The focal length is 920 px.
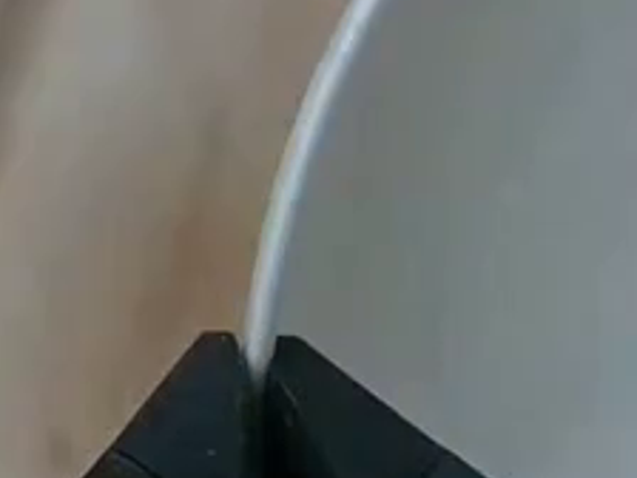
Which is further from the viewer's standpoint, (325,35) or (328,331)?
(325,35)

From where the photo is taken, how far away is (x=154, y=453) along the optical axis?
7.2cm

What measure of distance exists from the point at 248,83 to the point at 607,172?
0.13 metres

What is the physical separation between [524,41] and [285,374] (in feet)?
0.21

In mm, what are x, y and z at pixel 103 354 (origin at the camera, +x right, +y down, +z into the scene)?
(-56, 30, 234)

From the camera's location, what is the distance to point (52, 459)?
0.740ft

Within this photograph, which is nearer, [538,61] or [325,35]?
[538,61]

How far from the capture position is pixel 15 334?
225 mm

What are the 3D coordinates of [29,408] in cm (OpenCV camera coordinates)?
(-7.3, 4.3, 22.5)

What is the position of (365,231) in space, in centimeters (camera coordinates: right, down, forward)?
(0.6, -0.1, 12.4)

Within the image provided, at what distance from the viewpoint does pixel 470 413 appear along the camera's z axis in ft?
0.45

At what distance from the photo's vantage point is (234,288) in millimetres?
250

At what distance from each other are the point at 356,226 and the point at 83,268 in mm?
129

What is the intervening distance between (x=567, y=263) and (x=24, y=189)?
141mm

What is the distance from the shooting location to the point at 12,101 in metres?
0.23

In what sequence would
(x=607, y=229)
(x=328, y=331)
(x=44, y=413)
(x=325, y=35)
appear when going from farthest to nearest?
(x=325, y=35) > (x=44, y=413) > (x=607, y=229) > (x=328, y=331)

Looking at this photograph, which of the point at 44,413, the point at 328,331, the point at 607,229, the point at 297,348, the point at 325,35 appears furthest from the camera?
the point at 325,35

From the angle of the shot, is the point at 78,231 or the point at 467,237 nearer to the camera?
the point at 467,237

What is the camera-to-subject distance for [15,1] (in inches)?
9.15

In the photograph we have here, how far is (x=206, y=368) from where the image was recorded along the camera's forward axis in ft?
0.30

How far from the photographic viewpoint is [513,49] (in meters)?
0.13

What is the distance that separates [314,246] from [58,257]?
0.13 m
